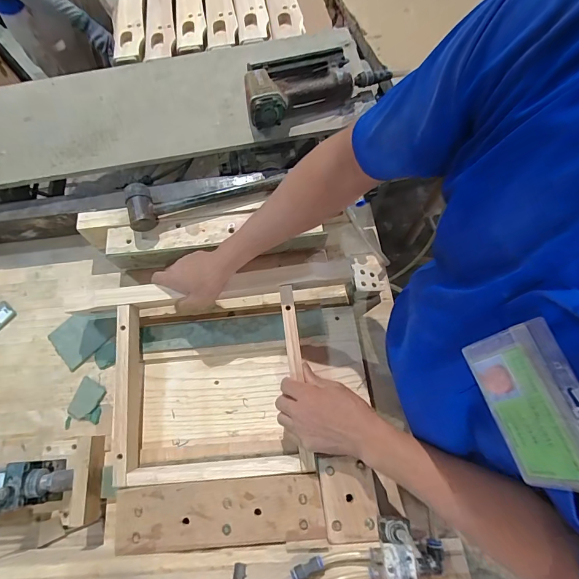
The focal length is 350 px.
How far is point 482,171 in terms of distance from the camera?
27.4cm

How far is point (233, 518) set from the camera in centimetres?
47.4

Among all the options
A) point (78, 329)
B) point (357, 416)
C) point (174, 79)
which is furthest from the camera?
point (174, 79)

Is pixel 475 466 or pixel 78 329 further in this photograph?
pixel 78 329

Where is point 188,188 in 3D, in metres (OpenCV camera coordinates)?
(-0.199, -0.196, 0.664)

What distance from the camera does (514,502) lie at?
37.0 centimetres

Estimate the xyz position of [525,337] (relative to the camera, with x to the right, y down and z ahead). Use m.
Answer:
(0.152, 0.031, 0.249)

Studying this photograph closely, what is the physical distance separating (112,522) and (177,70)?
0.837 m

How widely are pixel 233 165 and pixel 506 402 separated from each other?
0.626 meters

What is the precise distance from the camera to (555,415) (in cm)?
23.9

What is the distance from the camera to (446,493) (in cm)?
39.4

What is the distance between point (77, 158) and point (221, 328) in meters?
0.425

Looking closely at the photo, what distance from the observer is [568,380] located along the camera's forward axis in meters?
0.226

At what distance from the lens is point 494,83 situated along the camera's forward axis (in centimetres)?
25.7

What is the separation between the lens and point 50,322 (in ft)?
2.111

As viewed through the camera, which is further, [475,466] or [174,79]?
[174,79]

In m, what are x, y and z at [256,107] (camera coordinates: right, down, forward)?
(-0.061, -0.319, 0.612)

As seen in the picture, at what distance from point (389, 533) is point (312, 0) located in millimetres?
1462

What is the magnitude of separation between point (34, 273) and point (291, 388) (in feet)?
1.922

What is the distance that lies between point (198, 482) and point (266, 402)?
156 millimetres

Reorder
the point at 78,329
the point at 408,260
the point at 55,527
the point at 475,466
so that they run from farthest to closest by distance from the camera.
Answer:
the point at 408,260
the point at 78,329
the point at 55,527
the point at 475,466

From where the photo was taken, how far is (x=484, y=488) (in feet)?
1.265
